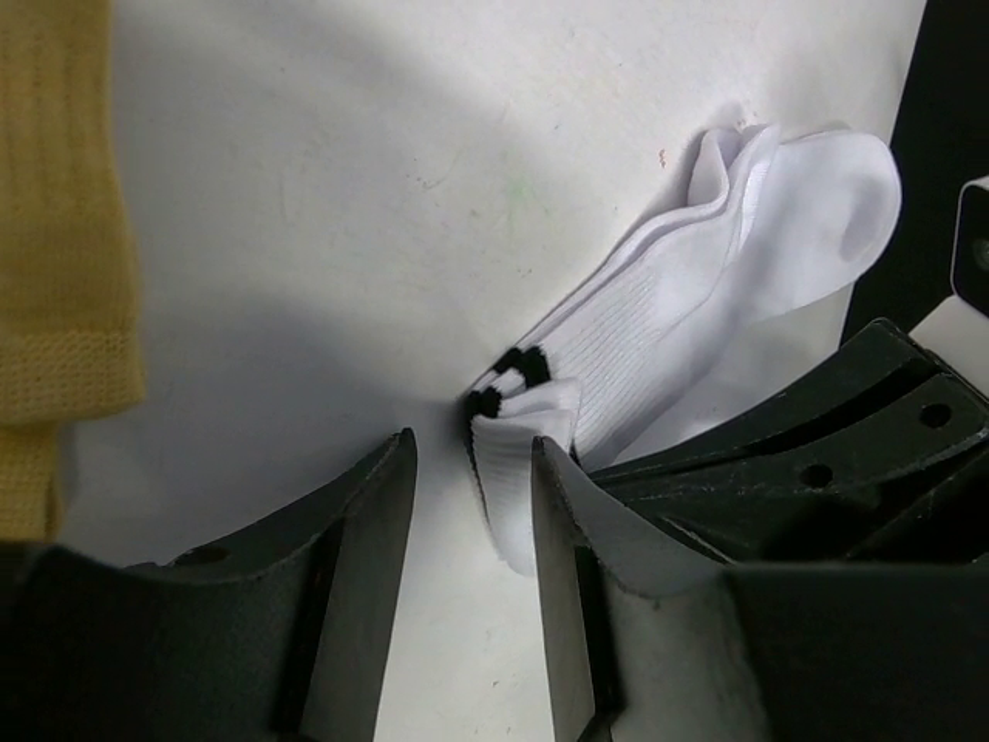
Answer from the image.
Operator: If I'm facing the camera, should I look to my right or left of the white sock at 781,224 to find the mustard-yellow sock at 70,364?
Robot: right
Operator: Dragging both straight at the camera, does the white sock at 781,224 reach it after the mustard-yellow sock at 70,364?
Robot: yes
Operator: Which half of the picture (left or right) would you mask so that the mustard-yellow sock at 70,364 disappears?
Robot: left
Operator: Does reaching the white sock at 781,224 with the camera take a longer move than reaching the mustard-yellow sock at 70,364?
Robot: yes
